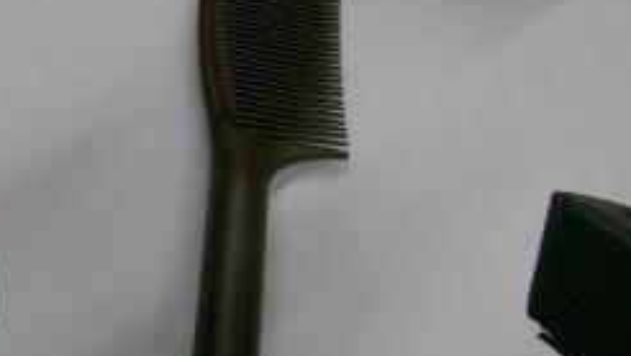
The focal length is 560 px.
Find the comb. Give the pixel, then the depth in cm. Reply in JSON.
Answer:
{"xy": [247, 198], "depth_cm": 16.7}

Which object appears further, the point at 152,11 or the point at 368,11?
the point at 368,11

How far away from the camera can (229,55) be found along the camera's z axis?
0.622ft

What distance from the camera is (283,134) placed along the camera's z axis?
18.3 cm

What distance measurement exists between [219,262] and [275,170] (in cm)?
3.6

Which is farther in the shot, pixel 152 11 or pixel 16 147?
pixel 152 11

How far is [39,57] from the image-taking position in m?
0.181

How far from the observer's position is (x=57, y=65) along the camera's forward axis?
181 mm

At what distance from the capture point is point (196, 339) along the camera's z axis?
0.494ft

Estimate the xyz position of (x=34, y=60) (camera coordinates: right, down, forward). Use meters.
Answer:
(-0.096, -0.041, 0.180)

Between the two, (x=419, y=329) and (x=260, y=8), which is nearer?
(x=419, y=329)

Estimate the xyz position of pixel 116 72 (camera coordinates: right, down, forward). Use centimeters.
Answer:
(-6.8, -3.6, 18.5)

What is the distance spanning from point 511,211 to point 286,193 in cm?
7.8

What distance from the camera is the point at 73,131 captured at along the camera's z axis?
0.174 m

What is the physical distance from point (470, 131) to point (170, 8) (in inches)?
4.56

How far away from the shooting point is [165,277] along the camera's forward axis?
0.165 m

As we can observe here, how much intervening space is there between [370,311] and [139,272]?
0.073 metres

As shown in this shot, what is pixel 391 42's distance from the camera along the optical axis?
215mm
